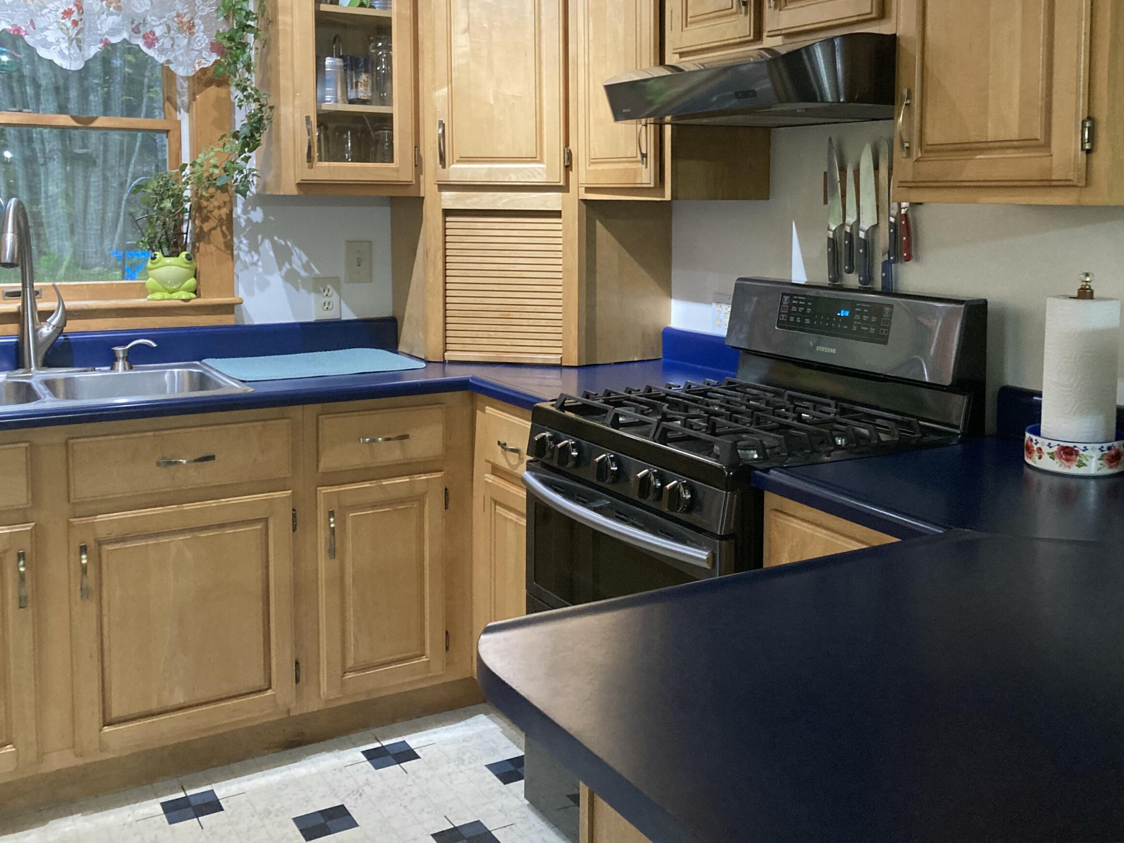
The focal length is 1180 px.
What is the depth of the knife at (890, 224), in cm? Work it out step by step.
Edge pixels: (886, 138), (889, 292)
True span across the view ≈ 33.8 cm
Span in pixels = √((889 − 886)² + (292 − 138)²) = 154 px
Distance = focal length × true span / span in pixels = 1180 × 33.8 / 154 = 259.0 cm
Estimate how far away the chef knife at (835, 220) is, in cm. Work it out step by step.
Edge pixels: (832, 138), (837, 284)
True span across the view ≈ 33.8 cm
Span in pixels = √((837 − 832)² + (284 − 138)²) = 146 px
Distance = focal length × true span / span in pixels = 1180 × 33.8 / 146 = 273.2 cm
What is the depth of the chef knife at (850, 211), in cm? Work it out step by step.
Edge pixels: (853, 162), (849, 274)
True span across the view ≈ 25.6 cm
Span in pixels = √((853 − 849)² + (274 − 162)²) = 112 px
Distance = focal length × true span / span in pixels = 1180 × 25.6 / 112 = 269.7 cm
